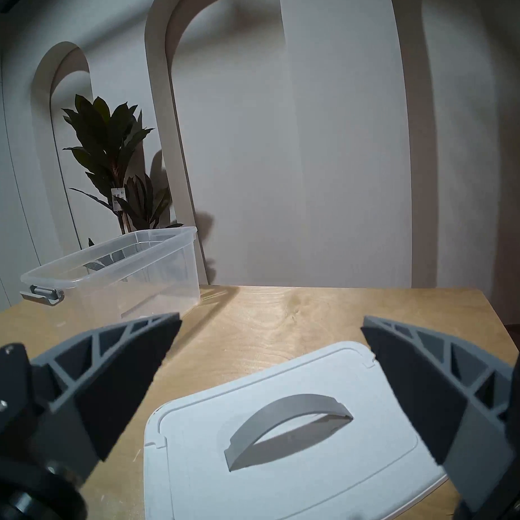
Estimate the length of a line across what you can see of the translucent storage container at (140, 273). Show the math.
Real size: about 29.3 cm
Edges: (25, 297), (195, 265)
Apparent size = sqrt((195 - 25)^2 + (297 - 265)^2) = 173 px
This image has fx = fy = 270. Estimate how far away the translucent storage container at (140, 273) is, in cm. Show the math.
Distance from the camera = focal length * real size / apparent size = 270 * 29.3 / 173 = 45.7 cm
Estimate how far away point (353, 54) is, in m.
1.109
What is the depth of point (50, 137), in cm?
202.9
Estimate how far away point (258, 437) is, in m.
0.217
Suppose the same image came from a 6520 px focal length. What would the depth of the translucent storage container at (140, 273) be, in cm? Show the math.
Distance from the camera = focal length * real size / apparent size = 6520 * 29.3 / 173 = 1104.3 cm
